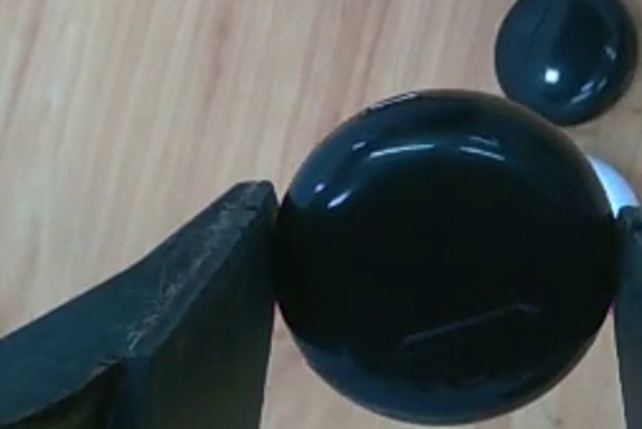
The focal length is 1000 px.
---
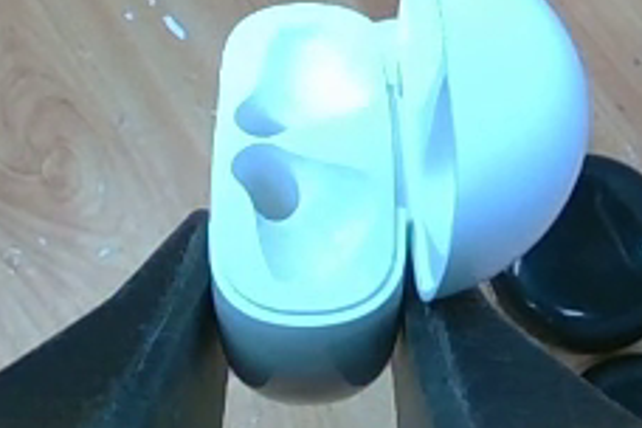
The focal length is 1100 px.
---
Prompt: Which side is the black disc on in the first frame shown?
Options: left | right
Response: right

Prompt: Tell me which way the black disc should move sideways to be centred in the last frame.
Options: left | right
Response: left

